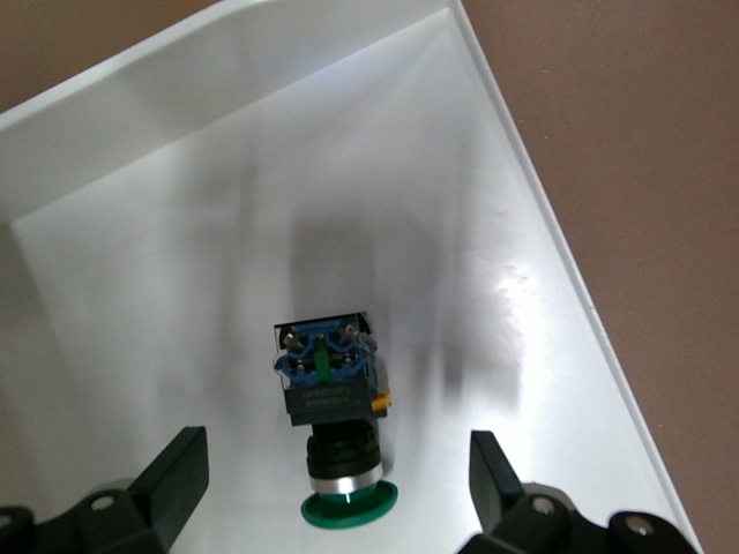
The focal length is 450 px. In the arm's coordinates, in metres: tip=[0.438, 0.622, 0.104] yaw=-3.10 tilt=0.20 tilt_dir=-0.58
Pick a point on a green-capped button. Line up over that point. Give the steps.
Green-capped button: at (329, 387)
Spot straight below the gripper: (344, 438)
Offset right in the picture ≈ -0.005 m
Offset up in the picture ≈ 0.019 m
Picture right, in the arm's axes = (cos(yaw), sin(yaw)) = (cos(-3.10), sin(-3.10)) = (-0.999, -0.042)
Picture up, in the arm's axes = (-sin(yaw), cos(yaw)) = (0.042, -0.999)
Move = offset right * picture right + offset up * picture up = -0.005 * (-0.999, -0.042) + 0.019 * (0.042, -0.999) = (0.006, -0.019) m
New position = tip + move = (0.438, 0.622) + (0.006, -0.019) = (0.444, 0.603) m
Length of the move = sqrt(0.006^2 + (-0.019)^2) = 0.01992 m
Lined up before moving (within 0.02 m)? 0.01992 < 0.02, so yes
